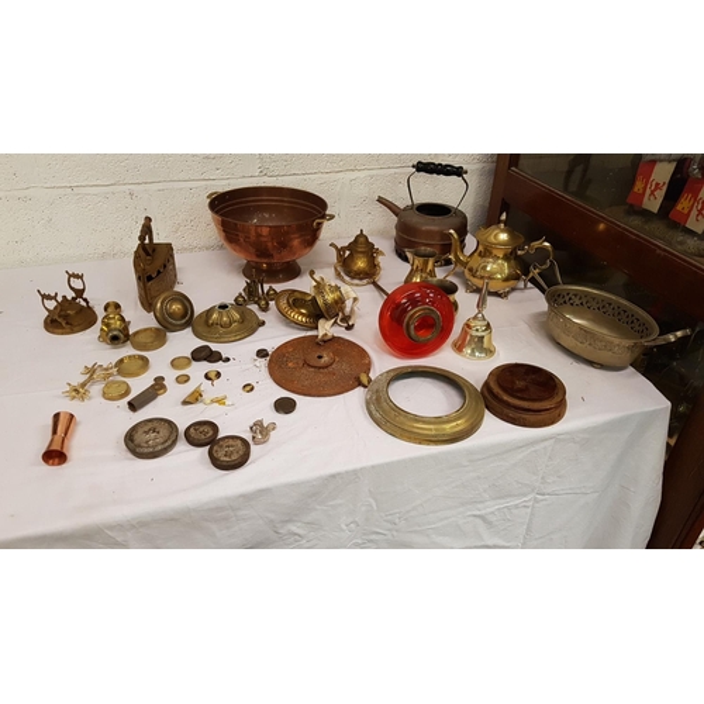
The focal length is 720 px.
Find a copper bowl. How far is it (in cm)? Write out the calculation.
Position in the image: (269, 228)
Opposite edges: (210, 213), (317, 238)
Apparent span = sqrt((317 - 210)^2 + (238 - 213)^2) = 110 px
True span ≈ 27.3 cm
Distance = focal length * true span / apparent span = 720 * 27.3 / 110 = 178.7 cm
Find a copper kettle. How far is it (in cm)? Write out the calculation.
Position in the image: (428, 217)
Opposite edges: (406, 261), (445, 164)
Apparent span = sqrt((445 - 406)^2 + (261 - 164)^2) = 105 px
True span ≈ 27.2 cm
Distance = focal length * true span / apparent span = 720 * 27.2 / 105 = 186.5 cm
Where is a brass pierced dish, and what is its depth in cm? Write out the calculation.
Position in the image: (601, 325)
Opposite edges: (548, 309), (690, 334)
Apparent span = sqrt((690 - 548)^2 + (334 - 309)^2) = 144 px
True span ≈ 32.2 cm
Distance = focal length * true span / apparent span = 720 * 32.2 / 144 = 161.0 cm
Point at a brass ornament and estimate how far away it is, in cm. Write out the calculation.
Position in the image: (424, 423)
Opposite edges: (365, 400), (483, 418)
Apparent span = sqrt((483 - 365)^2 + (418 - 400)^2) = 119 px
True span ≈ 22.7 cm
Distance = focal length * true span / apparent span = 720 * 22.7 / 119 = 137.3 cm
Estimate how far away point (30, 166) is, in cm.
173.9
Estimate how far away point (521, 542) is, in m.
1.533
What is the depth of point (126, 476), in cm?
125.9
